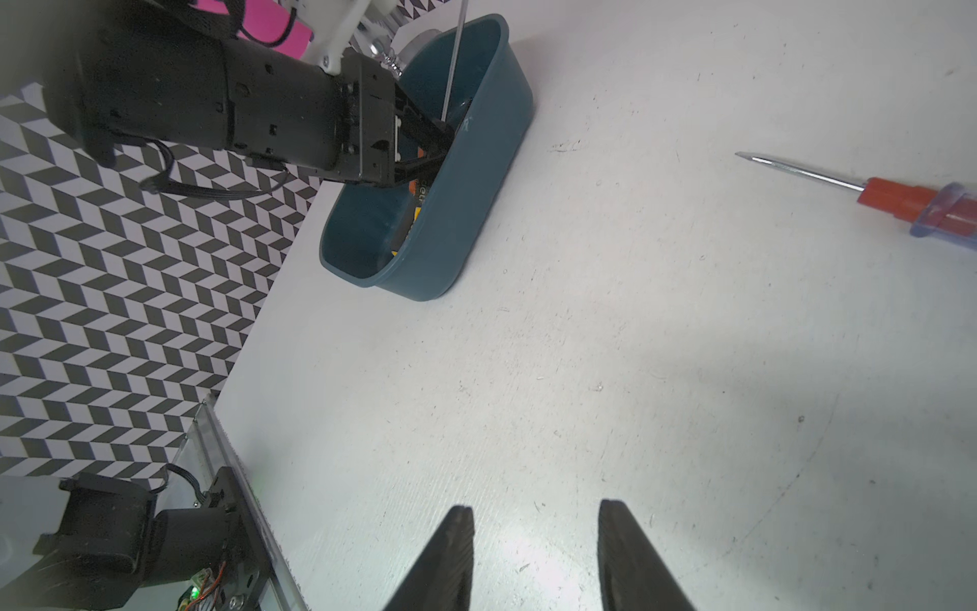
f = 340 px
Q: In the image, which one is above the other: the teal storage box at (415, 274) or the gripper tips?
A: the teal storage box at (415, 274)
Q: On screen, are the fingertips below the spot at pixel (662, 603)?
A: no
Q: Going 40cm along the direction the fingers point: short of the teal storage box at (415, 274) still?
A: no
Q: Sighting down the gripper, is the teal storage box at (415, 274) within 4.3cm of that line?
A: no
